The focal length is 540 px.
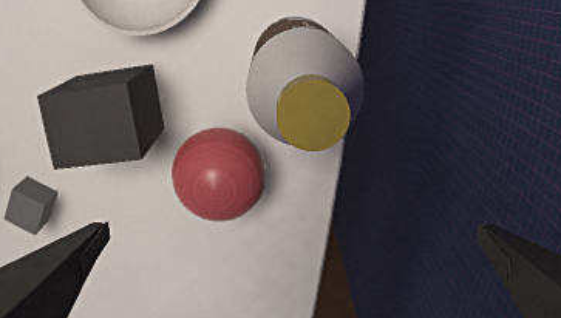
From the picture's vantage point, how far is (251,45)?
1.252 ft

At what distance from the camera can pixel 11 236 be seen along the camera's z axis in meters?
0.43

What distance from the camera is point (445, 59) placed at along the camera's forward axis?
0.41 metres

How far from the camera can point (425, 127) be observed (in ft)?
1.47

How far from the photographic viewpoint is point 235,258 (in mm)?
437

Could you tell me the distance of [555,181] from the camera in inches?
9.25

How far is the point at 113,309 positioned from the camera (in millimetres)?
453

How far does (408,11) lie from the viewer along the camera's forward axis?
20.98 inches

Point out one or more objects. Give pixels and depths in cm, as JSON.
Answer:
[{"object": "cube", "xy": [30, 206], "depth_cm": 38.8}, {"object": "block", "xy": [102, 118], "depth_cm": 32.0}, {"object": "bottle", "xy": [309, 96], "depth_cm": 21.3}, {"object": "ball", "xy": [218, 175], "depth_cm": 34.4}]

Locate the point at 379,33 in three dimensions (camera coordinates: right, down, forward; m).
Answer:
(0.128, -0.161, 0.669)
